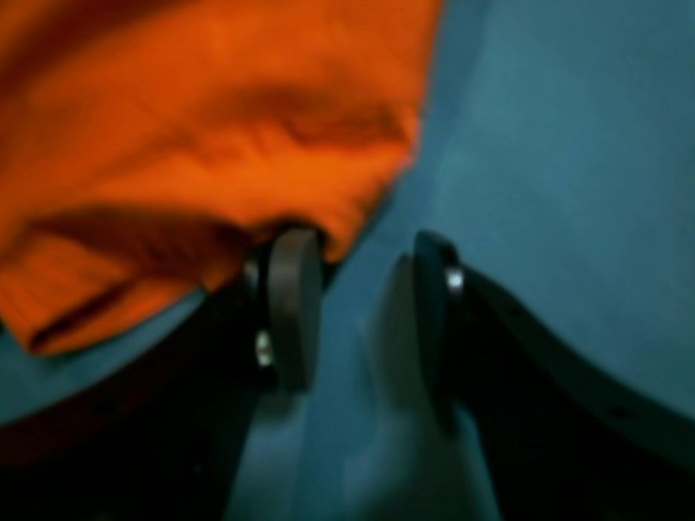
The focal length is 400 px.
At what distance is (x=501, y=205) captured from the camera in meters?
0.109

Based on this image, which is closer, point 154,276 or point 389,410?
point 389,410

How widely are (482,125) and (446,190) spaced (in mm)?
21

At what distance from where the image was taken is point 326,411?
11.9 cm

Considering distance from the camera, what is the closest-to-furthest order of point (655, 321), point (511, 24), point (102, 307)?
point (655, 321)
point (511, 24)
point (102, 307)

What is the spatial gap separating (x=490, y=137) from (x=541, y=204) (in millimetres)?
24

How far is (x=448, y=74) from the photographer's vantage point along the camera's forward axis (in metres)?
0.118

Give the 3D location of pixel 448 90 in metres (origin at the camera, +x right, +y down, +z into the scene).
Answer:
(0.030, -0.051, 0.117)

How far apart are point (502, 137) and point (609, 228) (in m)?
0.037

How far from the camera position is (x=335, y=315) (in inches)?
4.78

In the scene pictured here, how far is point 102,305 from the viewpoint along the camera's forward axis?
138 millimetres

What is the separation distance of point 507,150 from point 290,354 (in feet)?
0.264

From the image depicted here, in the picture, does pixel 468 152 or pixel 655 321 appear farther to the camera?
pixel 468 152

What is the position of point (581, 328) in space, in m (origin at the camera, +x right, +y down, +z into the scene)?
(0.060, 0.017, 0.099)

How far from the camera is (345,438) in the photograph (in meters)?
0.116

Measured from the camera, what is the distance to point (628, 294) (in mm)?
96

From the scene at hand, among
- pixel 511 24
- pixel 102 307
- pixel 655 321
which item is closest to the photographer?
pixel 655 321

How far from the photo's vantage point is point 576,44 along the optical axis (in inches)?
4.21

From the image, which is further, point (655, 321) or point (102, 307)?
point (102, 307)

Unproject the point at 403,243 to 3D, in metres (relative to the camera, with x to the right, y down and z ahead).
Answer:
(0.017, -0.005, 0.117)

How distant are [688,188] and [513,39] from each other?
0.203 ft

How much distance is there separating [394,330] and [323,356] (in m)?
0.024

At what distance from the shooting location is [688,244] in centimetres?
9.3
